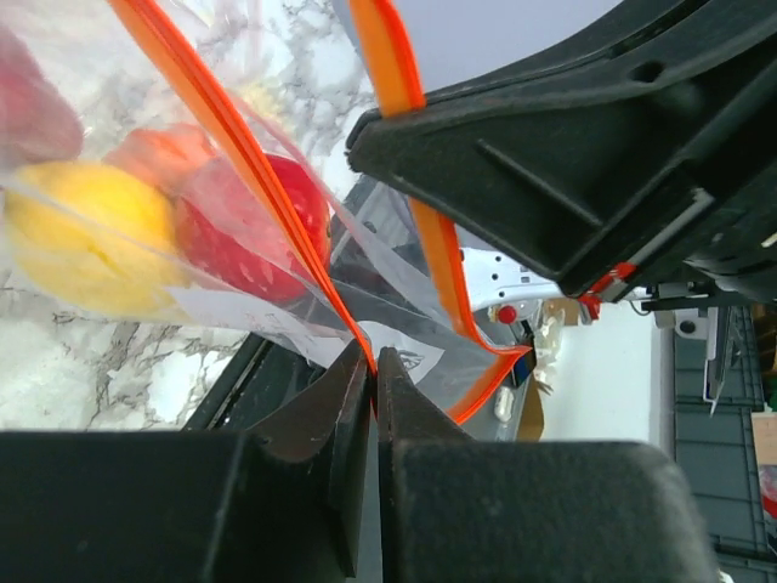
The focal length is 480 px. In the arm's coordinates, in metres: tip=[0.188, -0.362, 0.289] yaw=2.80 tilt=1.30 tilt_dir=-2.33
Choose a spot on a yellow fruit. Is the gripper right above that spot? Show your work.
Yellow fruit: at (90, 231)
Spot straight below the gripper: (33, 376)
Offset right in the picture ≈ -0.007 m, after correcting for the viewing angle (in raw pixels, the point is right of the landing spot)
Offset up in the picture ≈ 0.080 m
Picture right, in the arm's axes = (cos(yaw), sin(yaw)) = (cos(2.80), sin(2.80)) = (-0.942, 0.335)
Picture up, in the arm's axes = (-sin(yaw), cos(yaw)) = (-0.335, -0.942)
Move = offset right * picture right + offset up * picture up = -0.007 * (-0.942, 0.335) + 0.080 * (-0.335, -0.942) = (-0.020, -0.078) m
Target = tip + move = (0.188, -0.362) + (-0.020, -0.078) = (0.168, -0.440) m
Distance to move = sqrt((-0.020)^2 + (-0.078)^2) = 0.081 m
Lined up (within 0.02 m)? 0.081 >= 0.02, so no
